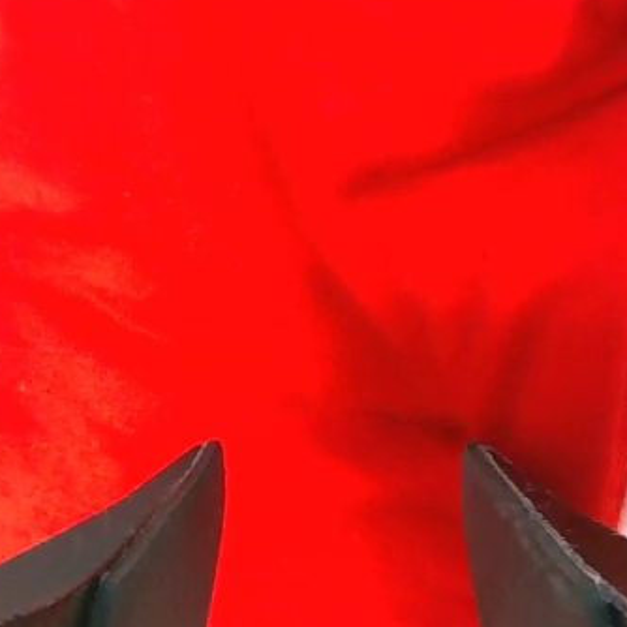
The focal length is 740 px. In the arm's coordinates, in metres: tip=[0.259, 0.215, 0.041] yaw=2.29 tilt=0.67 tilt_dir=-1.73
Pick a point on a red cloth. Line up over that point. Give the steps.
Red cloth: at (346, 194)
Spot straight below the gripper: (387, 418)
Gap right in the picture ≈ -0.008 m
Gap up in the picture ≈ 0.051 m
Picture right, in the arm's axes = (cos(yaw), sin(yaw)) = (cos(2.29), sin(2.29)) = (-0.659, 0.752)
Picture up, in the arm's axes = (-sin(yaw), cos(yaw)) = (-0.752, -0.659)
Move = gap right × picture right + gap up × picture up = -0.008 × (-0.659, 0.752) + 0.051 × (-0.752, -0.659) = (-0.033, -0.040) m
Target = tip + move = (0.259, 0.215) + (-0.033, -0.040) = (0.226, 0.175) m
Distance to move = √((-0.033)² + (-0.040)²) = 0.052 m
Lined up already (within 0.02 m)? 0.052 ≥ 0.02, so no
